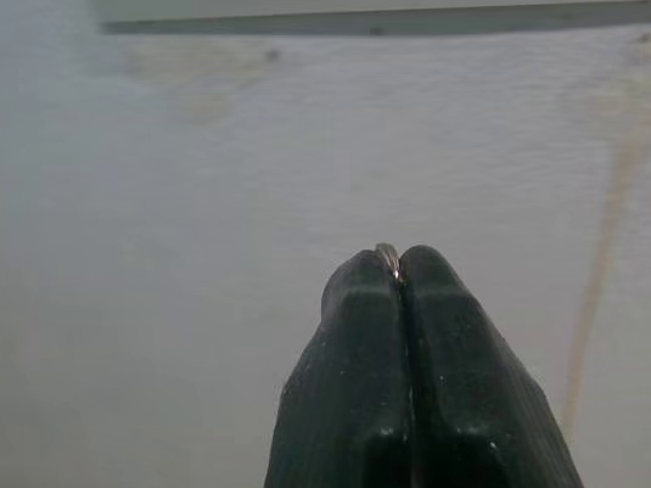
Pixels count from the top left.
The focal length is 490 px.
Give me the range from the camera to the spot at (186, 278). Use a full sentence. The spot at (186, 278) has a depth from the camera of 343 mm.
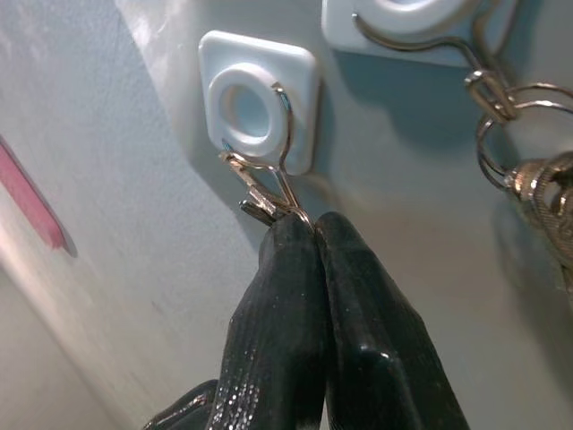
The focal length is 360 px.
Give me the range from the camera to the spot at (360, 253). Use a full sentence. The spot at (360, 253) has a depth from the camera of 75 mm.
